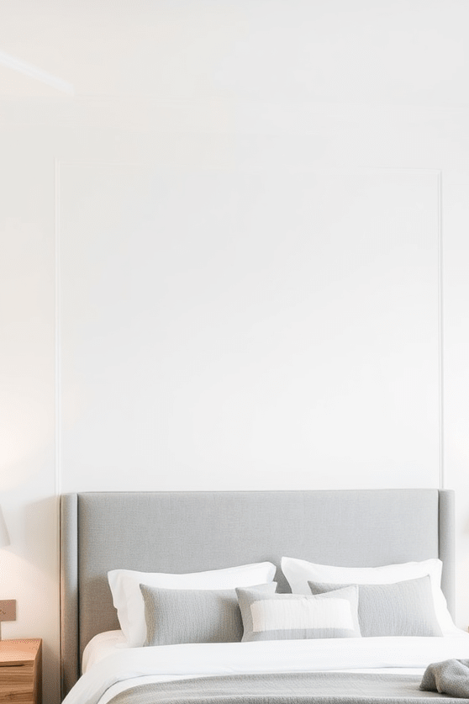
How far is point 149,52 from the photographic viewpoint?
377cm

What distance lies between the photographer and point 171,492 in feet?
12.9

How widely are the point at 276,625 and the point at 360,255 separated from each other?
185 cm

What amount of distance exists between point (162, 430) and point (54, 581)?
0.83 metres

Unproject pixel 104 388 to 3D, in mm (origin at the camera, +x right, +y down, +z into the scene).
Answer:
(-586, 167, 4000)

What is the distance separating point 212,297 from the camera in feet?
13.6

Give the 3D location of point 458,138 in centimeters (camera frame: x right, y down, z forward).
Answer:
(108, -102, 443)

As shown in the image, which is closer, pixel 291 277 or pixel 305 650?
pixel 305 650

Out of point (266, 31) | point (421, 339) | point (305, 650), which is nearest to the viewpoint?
point (305, 650)

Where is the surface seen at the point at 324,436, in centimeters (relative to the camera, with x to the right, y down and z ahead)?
(42, 40, 414)

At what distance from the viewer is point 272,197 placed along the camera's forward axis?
4272 mm

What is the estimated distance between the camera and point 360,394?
4.20 metres

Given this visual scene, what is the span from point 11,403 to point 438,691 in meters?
2.23

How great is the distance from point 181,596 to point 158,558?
40cm

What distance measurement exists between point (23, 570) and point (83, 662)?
52 centimetres

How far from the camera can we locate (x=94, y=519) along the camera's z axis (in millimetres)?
3790

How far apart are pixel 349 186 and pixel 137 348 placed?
1278mm

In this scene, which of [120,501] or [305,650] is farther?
[120,501]

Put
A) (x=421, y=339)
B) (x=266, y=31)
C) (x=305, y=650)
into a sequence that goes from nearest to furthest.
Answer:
(x=305, y=650)
(x=266, y=31)
(x=421, y=339)

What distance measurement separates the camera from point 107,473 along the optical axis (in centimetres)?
395

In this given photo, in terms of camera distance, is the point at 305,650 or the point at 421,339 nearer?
the point at 305,650

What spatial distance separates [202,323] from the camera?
4.13 metres

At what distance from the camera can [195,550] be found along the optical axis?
3.84 meters
